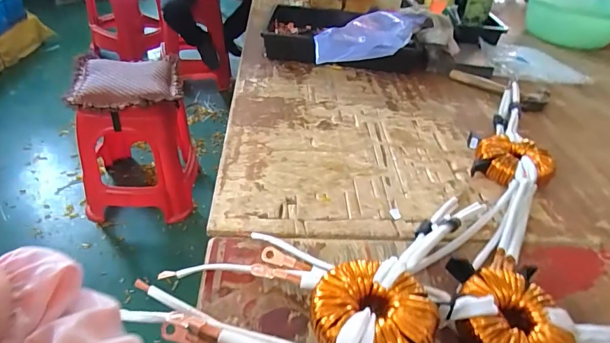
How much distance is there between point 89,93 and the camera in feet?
4.161

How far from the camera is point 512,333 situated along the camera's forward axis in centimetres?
38.1

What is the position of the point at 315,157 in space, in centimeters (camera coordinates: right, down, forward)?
(1.8, -2.3, 64.3)

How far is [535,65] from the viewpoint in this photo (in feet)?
3.398

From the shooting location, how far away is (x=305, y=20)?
112.6 centimetres

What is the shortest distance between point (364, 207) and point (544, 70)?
0.769 metres

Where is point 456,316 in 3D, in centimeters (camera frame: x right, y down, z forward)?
(15.0, 14.4, 39.3)

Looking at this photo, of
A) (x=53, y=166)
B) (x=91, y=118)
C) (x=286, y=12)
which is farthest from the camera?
(x=53, y=166)

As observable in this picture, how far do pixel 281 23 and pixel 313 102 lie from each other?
0.416 metres

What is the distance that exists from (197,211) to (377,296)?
1.299m

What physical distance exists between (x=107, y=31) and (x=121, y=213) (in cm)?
155.1

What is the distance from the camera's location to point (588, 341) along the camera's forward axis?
406 millimetres

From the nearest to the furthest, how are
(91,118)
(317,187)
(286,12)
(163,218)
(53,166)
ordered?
(317,187) < (286,12) < (91,118) < (163,218) < (53,166)

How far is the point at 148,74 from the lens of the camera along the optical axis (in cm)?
139.0

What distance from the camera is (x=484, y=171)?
25.03 inches

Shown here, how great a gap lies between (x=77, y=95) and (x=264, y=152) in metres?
0.858

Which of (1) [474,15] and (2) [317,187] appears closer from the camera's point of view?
(2) [317,187]

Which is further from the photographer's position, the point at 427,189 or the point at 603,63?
the point at 603,63

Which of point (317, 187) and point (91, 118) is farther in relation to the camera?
point (91, 118)

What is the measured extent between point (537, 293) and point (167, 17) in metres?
2.117

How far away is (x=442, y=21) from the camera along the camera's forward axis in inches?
37.94

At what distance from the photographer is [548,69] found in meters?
1.029

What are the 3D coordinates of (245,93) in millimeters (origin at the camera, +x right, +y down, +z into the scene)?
(-121, -159, 803)
